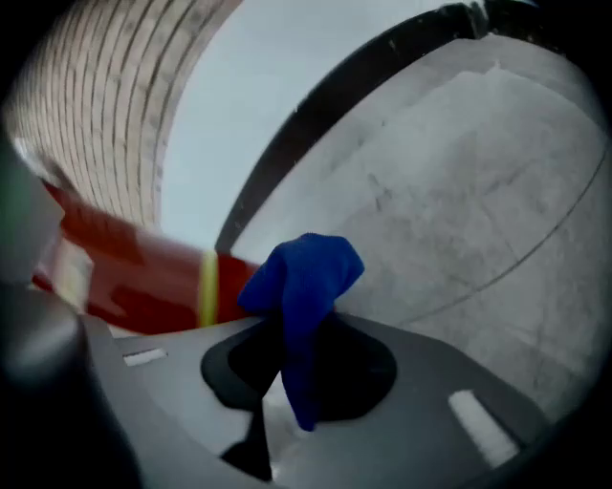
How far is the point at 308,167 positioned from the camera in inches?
11.70

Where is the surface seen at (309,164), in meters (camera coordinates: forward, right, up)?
(0.300, 0.013, 0.168)

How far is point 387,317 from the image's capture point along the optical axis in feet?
0.372

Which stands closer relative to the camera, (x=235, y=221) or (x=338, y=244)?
(x=338, y=244)

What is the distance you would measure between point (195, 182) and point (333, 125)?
1.382ft

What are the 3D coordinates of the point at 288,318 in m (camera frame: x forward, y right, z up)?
(0.084, -0.010, -0.049)

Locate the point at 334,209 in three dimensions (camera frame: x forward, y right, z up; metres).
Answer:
(0.206, 0.044, 0.045)

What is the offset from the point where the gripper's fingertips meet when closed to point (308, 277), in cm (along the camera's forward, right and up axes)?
(-1.8, 1.0, 3.0)

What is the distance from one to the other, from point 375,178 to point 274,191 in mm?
309

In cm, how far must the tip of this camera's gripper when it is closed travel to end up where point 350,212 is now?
13.5

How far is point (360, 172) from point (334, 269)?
154mm

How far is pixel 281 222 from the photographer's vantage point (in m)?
0.325

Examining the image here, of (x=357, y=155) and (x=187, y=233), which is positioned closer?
(x=357, y=155)

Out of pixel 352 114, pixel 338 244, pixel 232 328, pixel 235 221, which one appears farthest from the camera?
pixel 235 221

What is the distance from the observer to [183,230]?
0.526 metres

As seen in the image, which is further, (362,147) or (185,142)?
(185,142)

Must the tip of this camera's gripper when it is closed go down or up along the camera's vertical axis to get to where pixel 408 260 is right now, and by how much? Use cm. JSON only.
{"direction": "up", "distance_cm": 3.5}

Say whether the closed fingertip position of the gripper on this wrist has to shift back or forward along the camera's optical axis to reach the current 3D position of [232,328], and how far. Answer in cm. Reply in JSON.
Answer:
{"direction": "back", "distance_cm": 4.0}

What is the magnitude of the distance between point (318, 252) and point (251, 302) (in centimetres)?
6.1

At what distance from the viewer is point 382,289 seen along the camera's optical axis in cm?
12.6

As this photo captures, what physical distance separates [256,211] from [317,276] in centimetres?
43.1

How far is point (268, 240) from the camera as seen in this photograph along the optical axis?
1.162ft

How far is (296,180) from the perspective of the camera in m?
0.323

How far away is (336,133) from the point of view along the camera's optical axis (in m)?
0.253

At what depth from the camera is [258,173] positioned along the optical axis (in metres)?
0.364

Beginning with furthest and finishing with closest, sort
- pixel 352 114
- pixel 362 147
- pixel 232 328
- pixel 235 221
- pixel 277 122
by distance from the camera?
pixel 235 221
pixel 277 122
pixel 352 114
pixel 362 147
pixel 232 328

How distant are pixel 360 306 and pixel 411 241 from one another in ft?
0.269
